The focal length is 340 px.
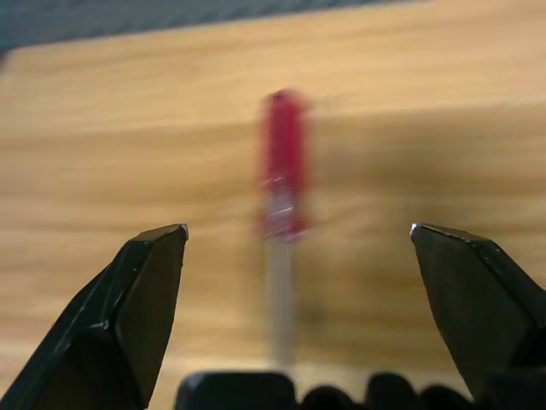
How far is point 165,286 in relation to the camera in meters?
0.08

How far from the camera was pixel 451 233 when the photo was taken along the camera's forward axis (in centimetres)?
8.7

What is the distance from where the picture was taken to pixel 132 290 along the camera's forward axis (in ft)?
0.22

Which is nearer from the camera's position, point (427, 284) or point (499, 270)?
point (499, 270)

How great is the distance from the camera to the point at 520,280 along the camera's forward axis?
67 mm

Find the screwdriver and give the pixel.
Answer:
[281,179]

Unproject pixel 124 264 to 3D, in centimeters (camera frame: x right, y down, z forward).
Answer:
(-3.1, 1.2, 7.1)

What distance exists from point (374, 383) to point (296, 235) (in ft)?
0.39

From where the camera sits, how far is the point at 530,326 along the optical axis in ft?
0.20

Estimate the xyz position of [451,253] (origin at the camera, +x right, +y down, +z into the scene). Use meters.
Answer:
(0.044, 0.012, 0.083)

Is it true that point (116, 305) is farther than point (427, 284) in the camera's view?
No

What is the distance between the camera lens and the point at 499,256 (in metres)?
0.07

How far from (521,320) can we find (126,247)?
82mm

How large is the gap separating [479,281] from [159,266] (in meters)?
0.07

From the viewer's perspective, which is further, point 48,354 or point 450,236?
point 450,236

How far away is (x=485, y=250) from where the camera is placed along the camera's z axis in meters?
0.07

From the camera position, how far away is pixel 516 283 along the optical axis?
0.217 ft
